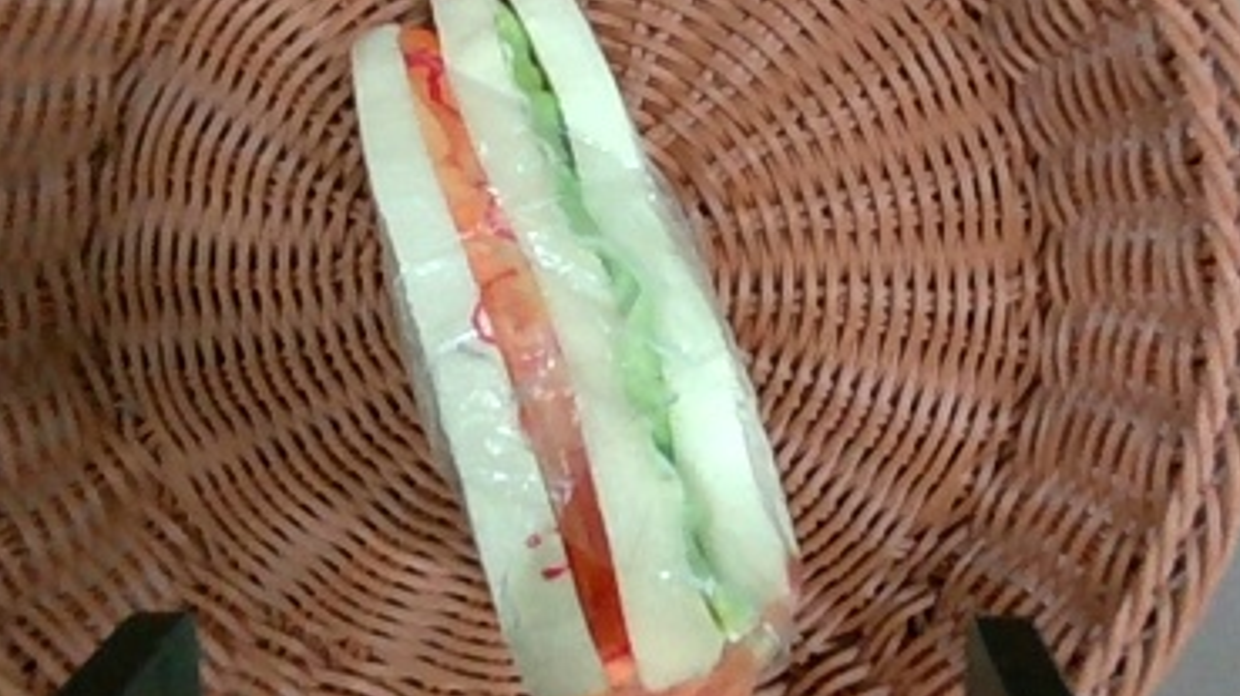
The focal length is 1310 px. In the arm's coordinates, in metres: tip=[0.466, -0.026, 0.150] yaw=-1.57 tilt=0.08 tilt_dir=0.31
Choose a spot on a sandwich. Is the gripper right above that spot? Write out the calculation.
Sandwich: at (566, 368)
Spot straight below the gripper: (612, 559)
Error right in the picture: about -0.009 m
Error up in the picture: about 0.024 m
Picture right, in the arm's axes = (cos(yaw), sin(yaw)) = (cos(-1.57), sin(-1.57)) = (0.001, -1.000)
Picture up, in the arm's axes = (-sin(yaw), cos(yaw)) = (1.000, 0.001)
Move = error right * picture right + error up * picture up = -0.009 * (0.001, -1.000) + 0.024 * (1.000, 0.001) = (0.024, 0.009) m
New position = tip + move = (0.466, -0.026) + (0.024, 0.009) = (0.490, -0.017) m
Length of the move = sqrt(0.024^2 + 0.009^2) = 0.026 m
Lined up (within 0.02 m)? 0.026 >= 0.02, so no
